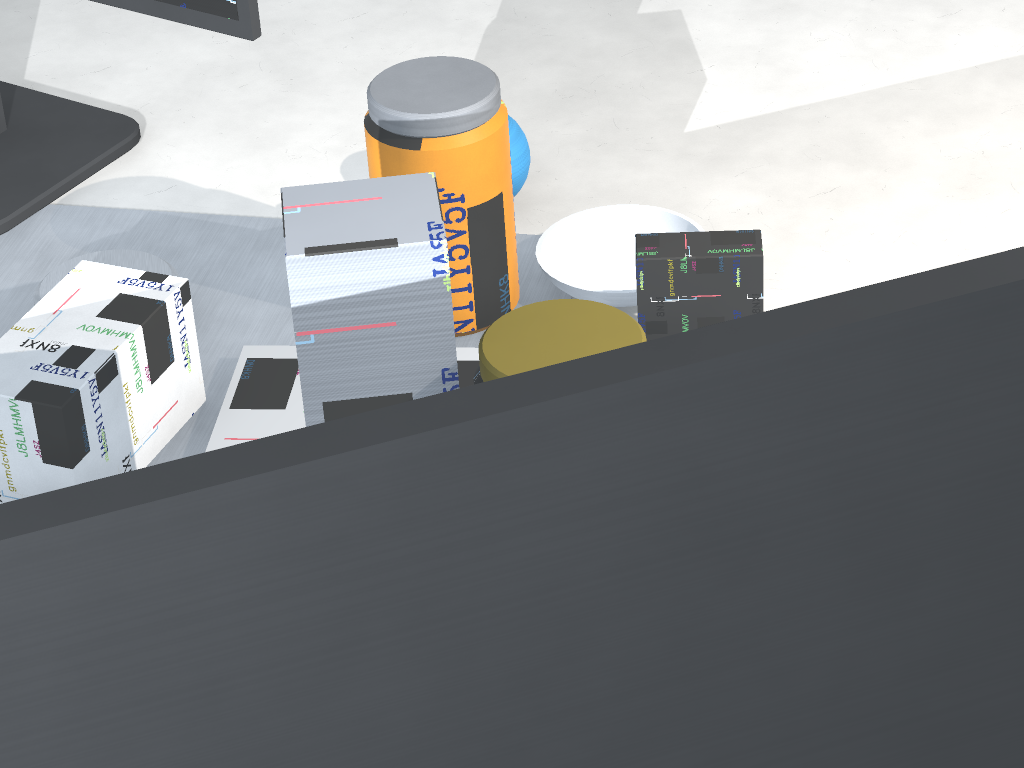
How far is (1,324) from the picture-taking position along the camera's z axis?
61.76 inches

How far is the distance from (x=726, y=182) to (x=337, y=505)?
822 millimetres

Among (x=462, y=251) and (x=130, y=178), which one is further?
(x=130, y=178)

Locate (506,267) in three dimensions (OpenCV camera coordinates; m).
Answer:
(-0.003, -0.067, 1.517)

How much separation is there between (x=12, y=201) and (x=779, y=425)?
85.6cm

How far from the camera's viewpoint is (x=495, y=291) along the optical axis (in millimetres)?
1516

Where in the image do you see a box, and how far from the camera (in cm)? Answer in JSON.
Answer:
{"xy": [96, 378], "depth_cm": 136.8}

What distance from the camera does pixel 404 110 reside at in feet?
4.764

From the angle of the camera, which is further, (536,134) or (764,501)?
(536,134)

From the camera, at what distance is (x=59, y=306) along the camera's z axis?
56.07 inches

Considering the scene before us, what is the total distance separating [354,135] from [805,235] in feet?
1.065

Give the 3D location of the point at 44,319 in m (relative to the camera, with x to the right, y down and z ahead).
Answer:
(-0.250, -0.034, 1.414)

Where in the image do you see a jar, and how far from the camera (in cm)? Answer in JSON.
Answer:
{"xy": [469, 166], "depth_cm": 146.4}

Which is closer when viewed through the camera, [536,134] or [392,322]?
[392,322]

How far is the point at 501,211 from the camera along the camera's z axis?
4.908 ft

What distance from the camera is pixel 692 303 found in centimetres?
144.3

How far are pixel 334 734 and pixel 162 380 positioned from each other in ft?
1.744

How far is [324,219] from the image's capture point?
1.236 metres

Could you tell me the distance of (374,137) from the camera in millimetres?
1470
